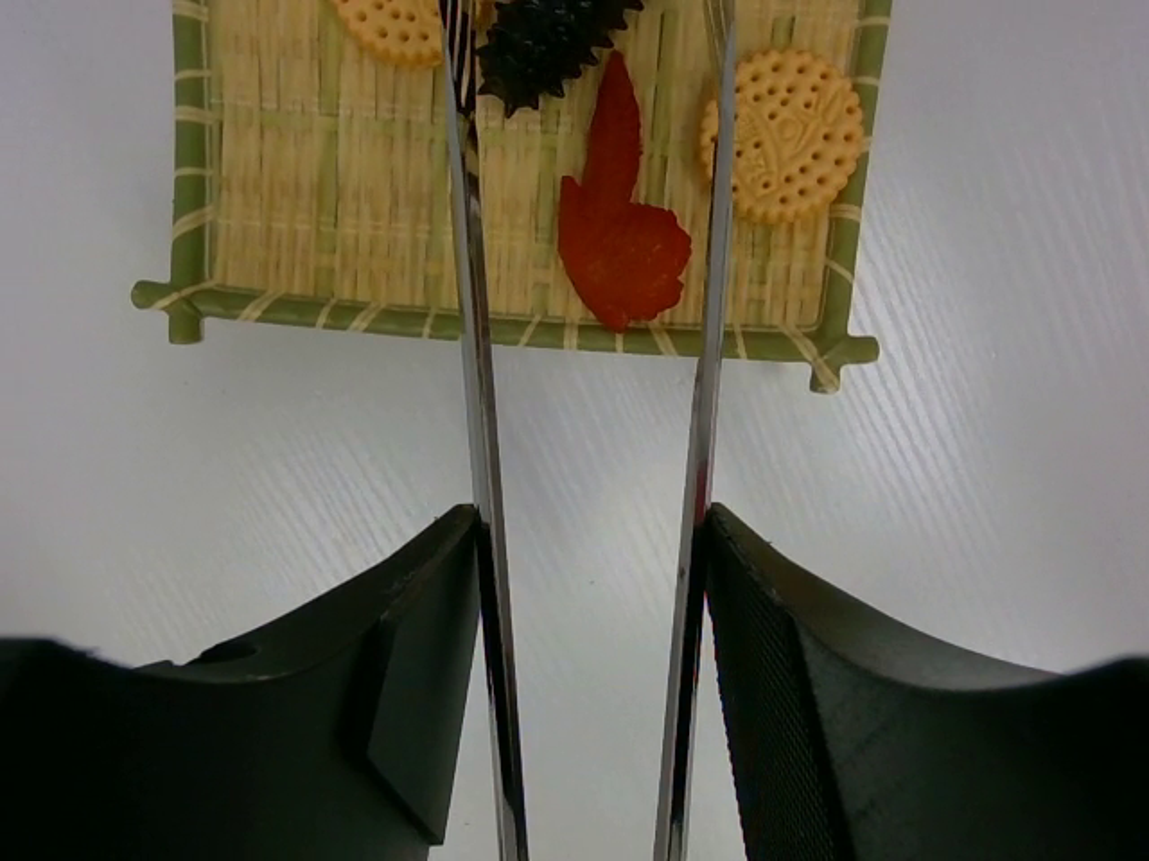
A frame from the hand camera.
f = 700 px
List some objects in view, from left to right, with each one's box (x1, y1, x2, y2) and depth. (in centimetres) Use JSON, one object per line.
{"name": "woven bamboo tray", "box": [133, 0, 892, 391], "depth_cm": 21.9}
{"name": "black spiky sea cucumber", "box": [478, 0, 643, 118], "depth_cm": 19.7}
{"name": "red leaf-shaped object", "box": [558, 52, 691, 334], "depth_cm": 21.0}
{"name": "round yellow cracker", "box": [700, 48, 865, 224], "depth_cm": 20.2}

